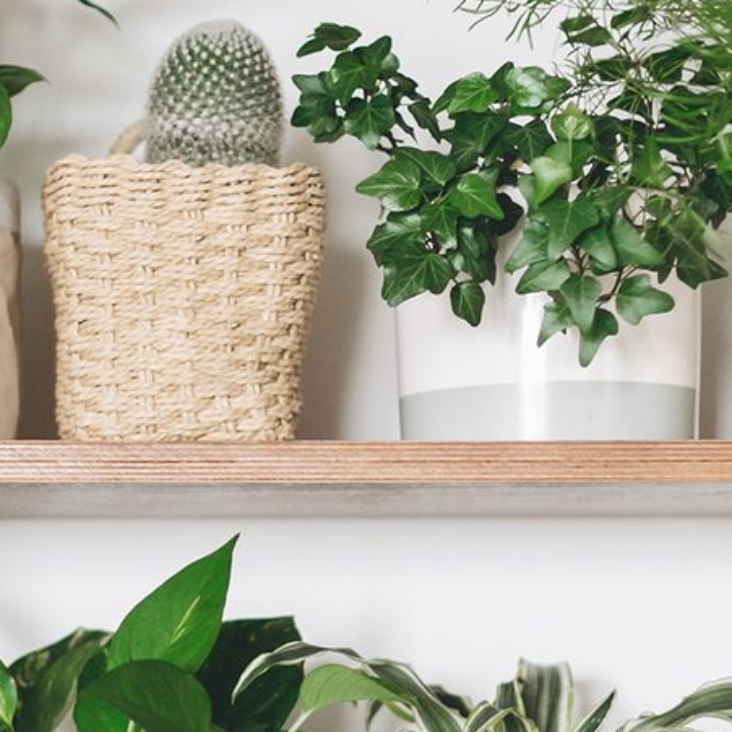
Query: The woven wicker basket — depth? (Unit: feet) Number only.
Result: 4.2
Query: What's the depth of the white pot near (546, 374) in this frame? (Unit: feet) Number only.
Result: 4.2
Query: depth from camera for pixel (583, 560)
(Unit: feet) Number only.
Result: 4.7
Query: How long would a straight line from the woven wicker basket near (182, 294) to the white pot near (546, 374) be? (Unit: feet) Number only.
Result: 0.6
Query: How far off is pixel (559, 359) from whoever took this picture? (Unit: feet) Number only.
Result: 4.2
